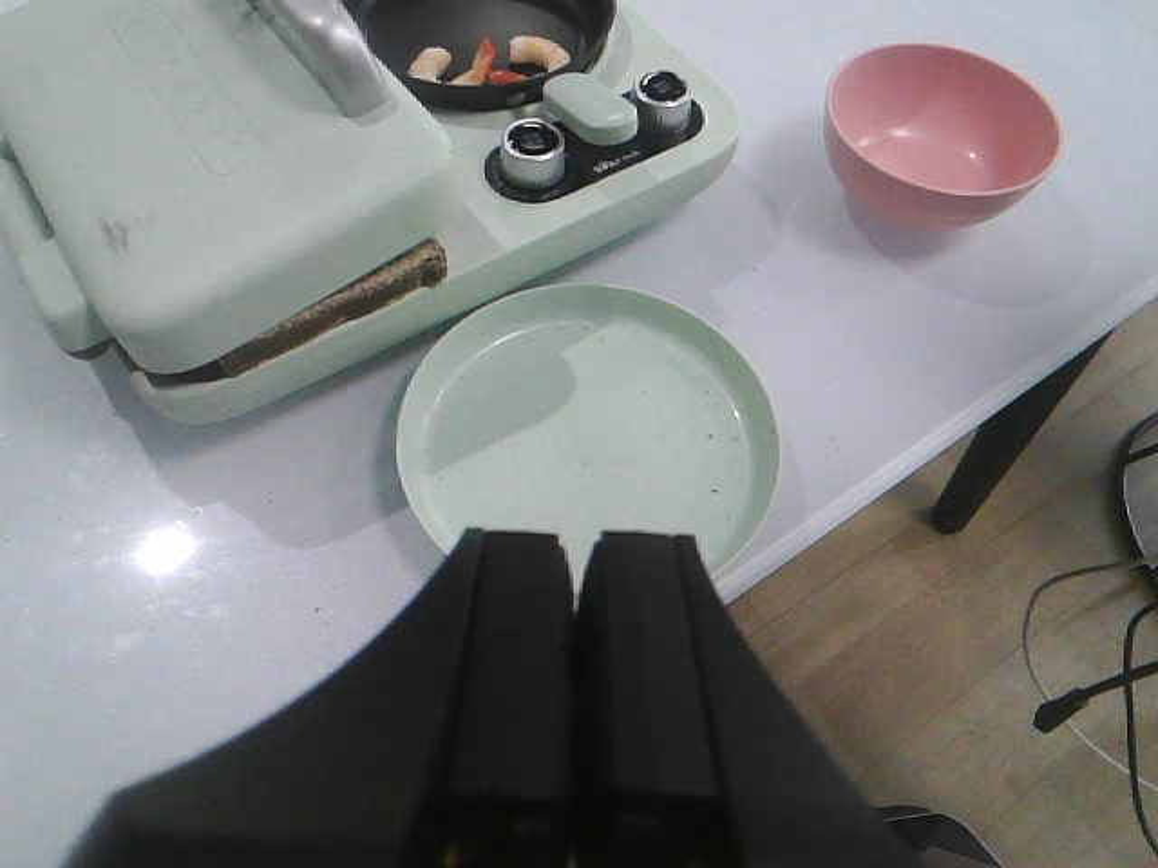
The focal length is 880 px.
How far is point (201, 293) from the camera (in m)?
0.359
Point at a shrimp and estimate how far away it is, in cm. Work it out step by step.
Position in the image: (529, 49)
Edge pixels: (511, 47), (570, 59)
Apparent span = sqrt((570 - 511)^2 + (59 - 47)^2) = 60 px
Physical span ≈ 3.7 cm
Distance = focal length * physical span / apparent span = 880 * 3.7 / 60 = 54.3 cm
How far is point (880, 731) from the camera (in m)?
1.137
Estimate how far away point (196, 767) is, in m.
0.066
